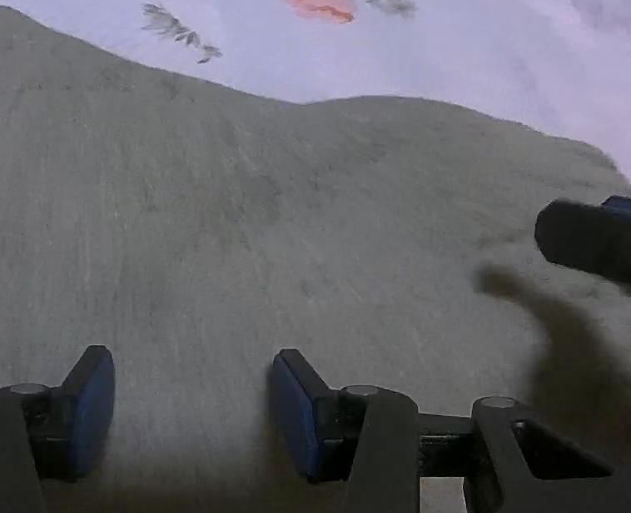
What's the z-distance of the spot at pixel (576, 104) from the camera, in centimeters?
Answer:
45.2 centimeters
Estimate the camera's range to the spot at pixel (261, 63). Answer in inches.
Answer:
13.3 inches
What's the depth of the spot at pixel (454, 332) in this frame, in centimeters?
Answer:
18.3 centimeters
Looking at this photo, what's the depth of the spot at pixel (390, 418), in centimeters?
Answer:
9.7 centimeters
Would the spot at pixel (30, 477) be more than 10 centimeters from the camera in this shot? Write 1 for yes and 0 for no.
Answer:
0
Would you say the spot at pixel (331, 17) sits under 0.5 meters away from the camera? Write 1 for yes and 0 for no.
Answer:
1
